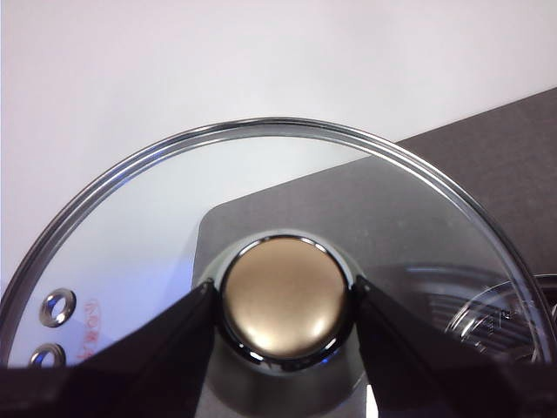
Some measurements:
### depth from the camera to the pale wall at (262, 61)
68 cm

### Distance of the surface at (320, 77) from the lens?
70 cm

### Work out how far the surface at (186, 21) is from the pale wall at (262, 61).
14 cm

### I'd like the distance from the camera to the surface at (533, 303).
17 cm

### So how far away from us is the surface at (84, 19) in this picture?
64 cm

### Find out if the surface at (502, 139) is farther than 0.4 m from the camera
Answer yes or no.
Yes

